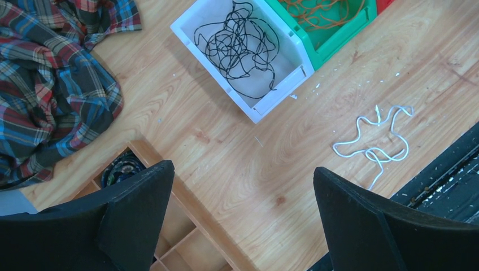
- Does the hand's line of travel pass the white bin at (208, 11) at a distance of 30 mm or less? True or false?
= False
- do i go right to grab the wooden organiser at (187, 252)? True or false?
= False
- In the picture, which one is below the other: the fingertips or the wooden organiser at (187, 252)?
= The wooden organiser at (187, 252)
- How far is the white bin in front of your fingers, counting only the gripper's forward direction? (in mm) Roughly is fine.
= 285
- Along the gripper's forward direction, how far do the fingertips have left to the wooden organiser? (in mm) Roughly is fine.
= 34
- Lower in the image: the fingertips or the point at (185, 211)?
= The point at (185, 211)
